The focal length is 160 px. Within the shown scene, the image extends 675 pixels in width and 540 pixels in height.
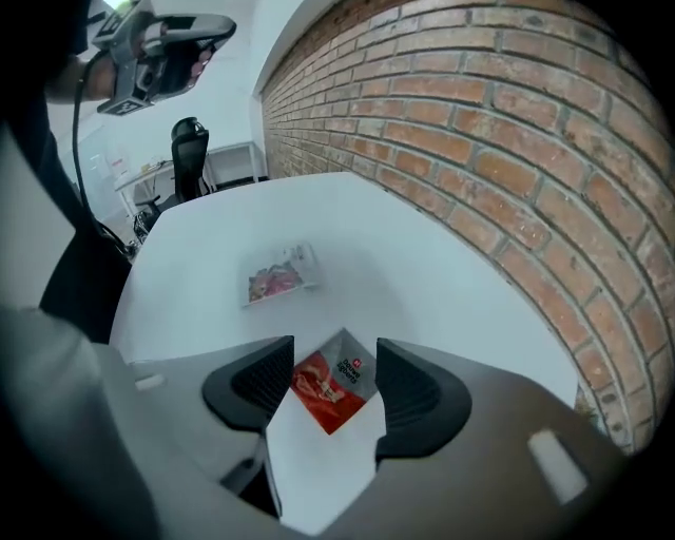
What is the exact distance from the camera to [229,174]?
2086 mm

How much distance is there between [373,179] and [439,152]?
0.668 feet

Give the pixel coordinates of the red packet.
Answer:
(323, 392)

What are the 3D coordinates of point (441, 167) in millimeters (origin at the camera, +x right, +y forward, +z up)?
(199, 242, 188)

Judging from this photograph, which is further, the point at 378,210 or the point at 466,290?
the point at 378,210

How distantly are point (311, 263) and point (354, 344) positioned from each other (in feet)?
0.35

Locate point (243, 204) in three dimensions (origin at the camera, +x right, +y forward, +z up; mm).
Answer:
(-197, 293, 129)

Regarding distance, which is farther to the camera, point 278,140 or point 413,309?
point 278,140

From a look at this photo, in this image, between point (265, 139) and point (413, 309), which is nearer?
point (413, 309)

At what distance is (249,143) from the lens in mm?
1712

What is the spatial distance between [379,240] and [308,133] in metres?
0.78

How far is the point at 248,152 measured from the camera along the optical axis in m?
1.97

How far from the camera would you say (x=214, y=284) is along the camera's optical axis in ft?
0.53

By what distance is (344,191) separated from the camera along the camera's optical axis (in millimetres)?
360

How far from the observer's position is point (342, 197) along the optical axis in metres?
0.33

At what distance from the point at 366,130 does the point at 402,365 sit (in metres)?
0.52

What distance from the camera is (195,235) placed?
8.59 inches

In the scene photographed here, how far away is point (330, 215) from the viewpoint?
0.28m
